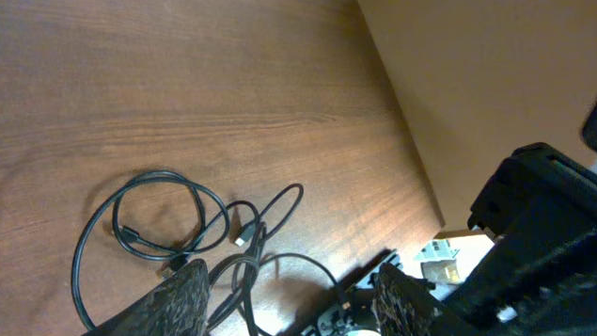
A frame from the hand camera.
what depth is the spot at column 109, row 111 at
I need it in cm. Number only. 38.2
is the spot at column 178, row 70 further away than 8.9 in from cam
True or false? true
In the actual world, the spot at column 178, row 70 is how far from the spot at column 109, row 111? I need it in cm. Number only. 12.8
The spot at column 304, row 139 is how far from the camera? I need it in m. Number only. 0.616
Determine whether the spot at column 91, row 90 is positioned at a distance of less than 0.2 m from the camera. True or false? false
